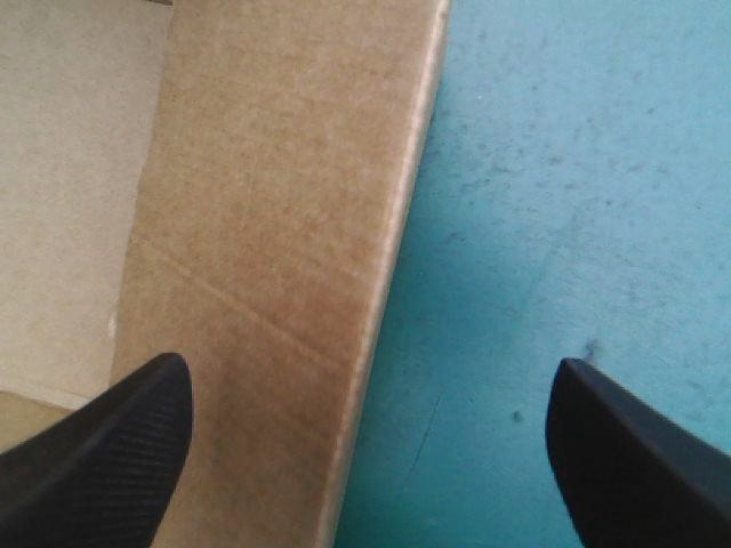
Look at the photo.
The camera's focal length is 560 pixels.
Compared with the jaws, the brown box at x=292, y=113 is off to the left.
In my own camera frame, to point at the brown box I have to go up.
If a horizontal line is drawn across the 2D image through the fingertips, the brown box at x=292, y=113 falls above it.
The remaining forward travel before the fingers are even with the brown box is 32 millimetres.
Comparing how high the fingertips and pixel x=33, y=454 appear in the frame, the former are higher.
